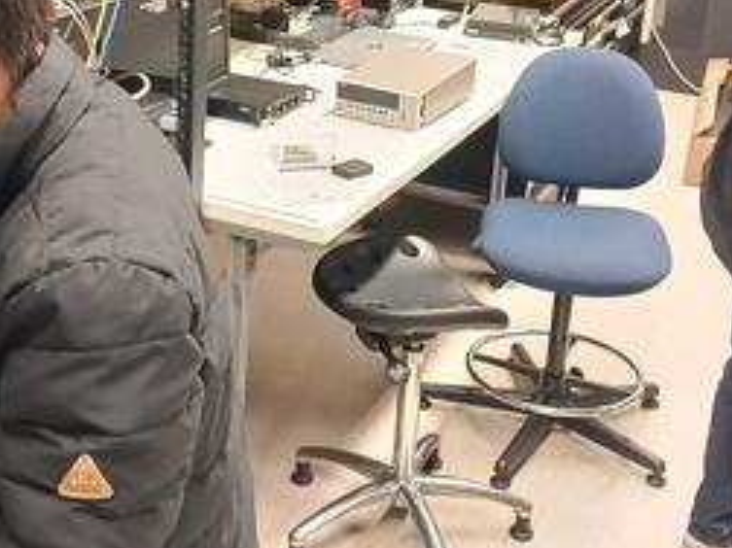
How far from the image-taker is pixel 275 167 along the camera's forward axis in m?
2.63

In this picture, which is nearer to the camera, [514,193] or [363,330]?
[363,330]

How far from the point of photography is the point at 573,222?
298 centimetres

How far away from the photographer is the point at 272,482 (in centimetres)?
288

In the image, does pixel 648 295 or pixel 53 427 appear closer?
pixel 53 427

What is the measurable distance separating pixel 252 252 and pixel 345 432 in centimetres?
71

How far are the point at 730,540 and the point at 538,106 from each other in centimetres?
103

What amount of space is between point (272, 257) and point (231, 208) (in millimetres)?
1464

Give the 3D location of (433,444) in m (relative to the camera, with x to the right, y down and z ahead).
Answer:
(0.15, 0.38, 2.96)

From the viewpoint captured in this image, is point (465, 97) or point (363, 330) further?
point (465, 97)

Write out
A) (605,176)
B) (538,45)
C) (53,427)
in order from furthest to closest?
(538,45) > (605,176) > (53,427)

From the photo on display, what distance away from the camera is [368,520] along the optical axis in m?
2.77

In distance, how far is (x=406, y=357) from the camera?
2.57m

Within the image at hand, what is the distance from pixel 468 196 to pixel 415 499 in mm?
1439

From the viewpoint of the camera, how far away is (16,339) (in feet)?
2.91

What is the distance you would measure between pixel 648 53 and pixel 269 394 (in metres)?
3.46

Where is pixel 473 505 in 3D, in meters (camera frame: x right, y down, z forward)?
(0.23, 0.49, 2.86)

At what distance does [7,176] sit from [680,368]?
2.80m

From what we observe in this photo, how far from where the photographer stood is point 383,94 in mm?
2908

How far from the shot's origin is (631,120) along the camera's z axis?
2991 millimetres

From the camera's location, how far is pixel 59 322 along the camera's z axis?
2.82 ft

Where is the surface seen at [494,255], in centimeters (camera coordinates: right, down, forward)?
(28, -4, 284)

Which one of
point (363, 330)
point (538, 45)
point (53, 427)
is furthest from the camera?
point (538, 45)
